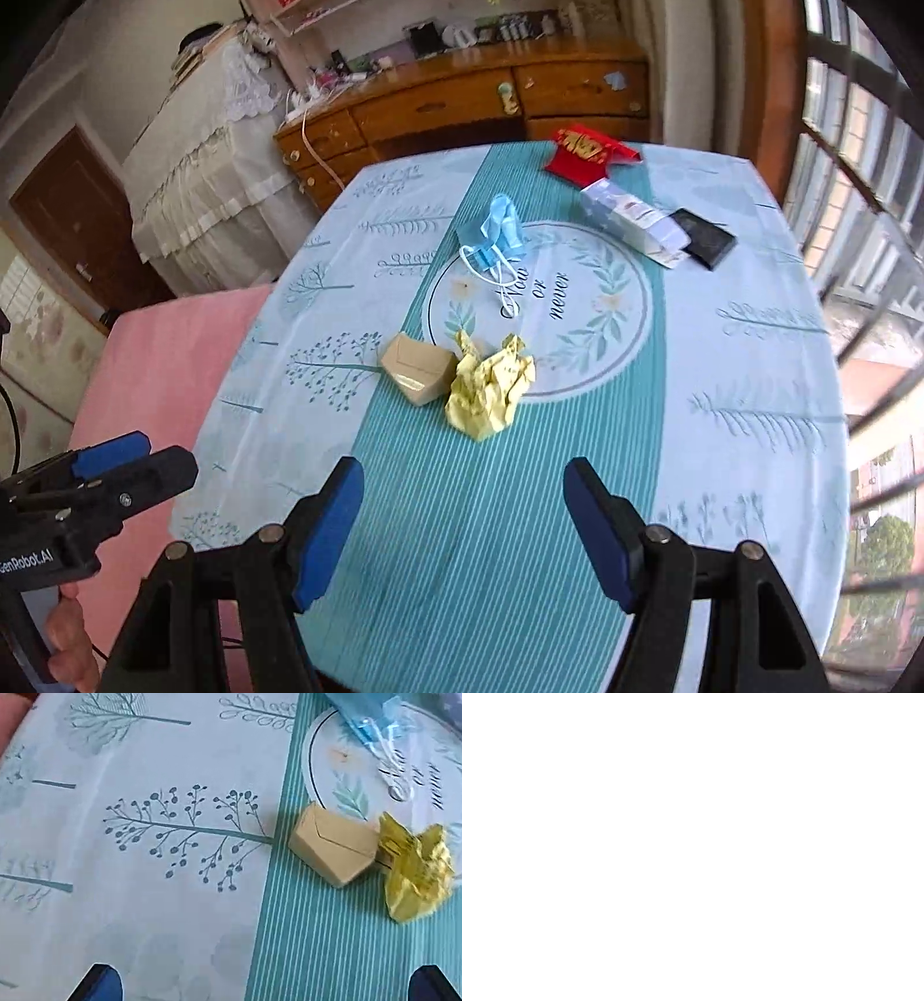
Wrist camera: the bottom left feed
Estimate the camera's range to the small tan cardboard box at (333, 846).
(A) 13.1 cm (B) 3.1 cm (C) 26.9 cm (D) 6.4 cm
(C) 26.9 cm
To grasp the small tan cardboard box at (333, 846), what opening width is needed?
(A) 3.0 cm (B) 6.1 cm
(B) 6.1 cm
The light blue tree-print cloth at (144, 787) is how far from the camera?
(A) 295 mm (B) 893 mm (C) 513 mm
(A) 295 mm
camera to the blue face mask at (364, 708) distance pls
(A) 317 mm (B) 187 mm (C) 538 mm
(A) 317 mm
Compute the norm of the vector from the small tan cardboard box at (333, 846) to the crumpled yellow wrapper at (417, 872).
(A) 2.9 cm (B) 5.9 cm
(B) 5.9 cm
